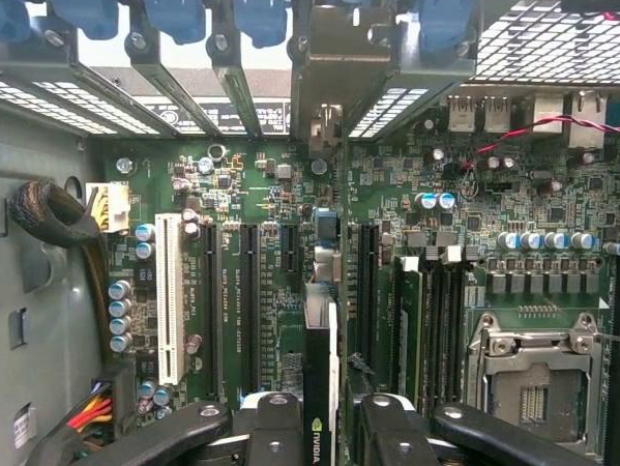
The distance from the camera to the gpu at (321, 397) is 12 cm.
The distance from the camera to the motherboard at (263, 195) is 21 cm.
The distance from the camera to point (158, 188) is 21 cm.
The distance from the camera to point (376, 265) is 21 cm.
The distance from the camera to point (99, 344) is 21 cm.
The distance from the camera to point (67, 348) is 18 cm.
